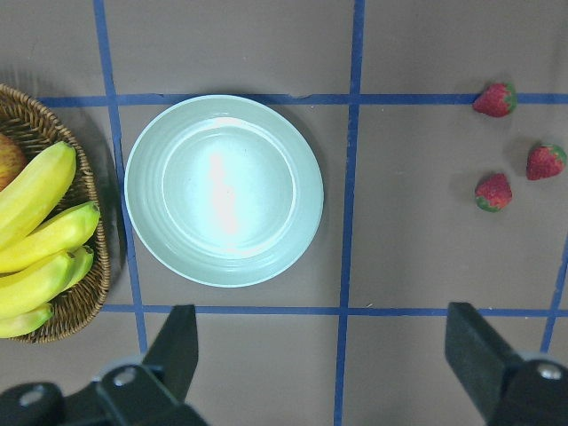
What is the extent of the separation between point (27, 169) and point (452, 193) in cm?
40.4

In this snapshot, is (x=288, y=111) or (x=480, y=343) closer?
(x=480, y=343)

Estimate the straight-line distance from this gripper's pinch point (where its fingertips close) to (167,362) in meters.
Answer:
0.066

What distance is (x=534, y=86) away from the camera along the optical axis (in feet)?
1.296

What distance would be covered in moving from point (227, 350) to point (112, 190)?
228mm

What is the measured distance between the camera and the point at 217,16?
382 millimetres

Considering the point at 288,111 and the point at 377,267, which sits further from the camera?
the point at 377,267

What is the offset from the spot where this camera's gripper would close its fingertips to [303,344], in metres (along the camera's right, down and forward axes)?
(0.003, 0.120, 0.334)

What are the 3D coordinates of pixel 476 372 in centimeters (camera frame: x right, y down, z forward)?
(5.4, 4.7, 12.1)

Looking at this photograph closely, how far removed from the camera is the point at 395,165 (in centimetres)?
42.2

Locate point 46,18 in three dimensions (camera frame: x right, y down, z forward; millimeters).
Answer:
(-229, -181, 386)

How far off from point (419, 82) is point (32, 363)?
0.555 m

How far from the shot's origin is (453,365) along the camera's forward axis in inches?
5.46

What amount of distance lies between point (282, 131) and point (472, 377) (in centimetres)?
30.7

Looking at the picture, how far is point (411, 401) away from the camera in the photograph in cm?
51.7

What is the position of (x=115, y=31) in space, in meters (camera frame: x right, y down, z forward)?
(-0.164, -0.169, 0.388)

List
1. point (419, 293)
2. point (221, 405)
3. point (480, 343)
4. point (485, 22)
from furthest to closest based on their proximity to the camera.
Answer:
1. point (221, 405)
2. point (419, 293)
3. point (485, 22)
4. point (480, 343)

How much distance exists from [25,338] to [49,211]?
0.566 ft

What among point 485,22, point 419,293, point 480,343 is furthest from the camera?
point 419,293

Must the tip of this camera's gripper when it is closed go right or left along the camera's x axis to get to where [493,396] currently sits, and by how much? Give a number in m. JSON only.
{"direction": "right", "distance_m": 0.041}

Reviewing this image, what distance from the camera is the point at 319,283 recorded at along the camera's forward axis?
0.467 meters

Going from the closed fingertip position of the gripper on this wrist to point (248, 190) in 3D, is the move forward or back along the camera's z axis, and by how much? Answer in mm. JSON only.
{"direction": "forward", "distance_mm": 267}

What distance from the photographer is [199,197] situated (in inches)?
16.90

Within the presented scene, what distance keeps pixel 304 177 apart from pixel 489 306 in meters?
0.262

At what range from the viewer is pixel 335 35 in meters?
0.384

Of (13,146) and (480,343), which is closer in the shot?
(480,343)

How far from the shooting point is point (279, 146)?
0.406 metres
